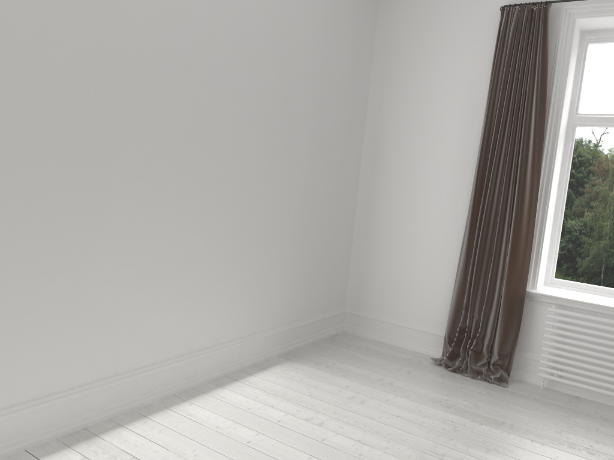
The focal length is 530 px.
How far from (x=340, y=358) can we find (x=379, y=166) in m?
1.64

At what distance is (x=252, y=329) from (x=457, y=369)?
156cm

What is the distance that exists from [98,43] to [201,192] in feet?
3.20

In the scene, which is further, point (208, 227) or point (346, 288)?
point (346, 288)

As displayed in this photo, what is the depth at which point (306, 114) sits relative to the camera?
3831 millimetres

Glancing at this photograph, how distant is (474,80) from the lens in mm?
4070

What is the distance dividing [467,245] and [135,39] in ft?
8.88

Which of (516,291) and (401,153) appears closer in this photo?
(516,291)

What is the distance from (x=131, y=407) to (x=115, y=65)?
68.7 inches

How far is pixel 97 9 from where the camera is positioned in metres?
2.37

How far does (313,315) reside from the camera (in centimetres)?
431

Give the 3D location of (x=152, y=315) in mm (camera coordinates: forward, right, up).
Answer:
(2885, -841, -467)

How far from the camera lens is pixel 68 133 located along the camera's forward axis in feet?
7.68

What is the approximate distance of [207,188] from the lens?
10.2ft

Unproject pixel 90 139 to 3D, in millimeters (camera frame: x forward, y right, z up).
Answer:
(2436, -990, 416)

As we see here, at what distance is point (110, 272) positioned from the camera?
8.61ft

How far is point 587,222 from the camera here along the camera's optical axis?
3.99 meters

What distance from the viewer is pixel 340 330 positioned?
4677 millimetres

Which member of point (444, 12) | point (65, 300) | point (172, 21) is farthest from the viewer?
point (444, 12)

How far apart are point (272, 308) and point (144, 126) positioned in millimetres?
1677

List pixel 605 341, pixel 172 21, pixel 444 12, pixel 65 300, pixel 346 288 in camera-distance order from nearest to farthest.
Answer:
pixel 65 300 < pixel 172 21 < pixel 605 341 < pixel 444 12 < pixel 346 288

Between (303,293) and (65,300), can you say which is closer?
(65,300)

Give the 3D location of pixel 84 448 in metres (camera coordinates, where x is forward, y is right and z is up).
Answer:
(2.42, -1.01, -0.99)
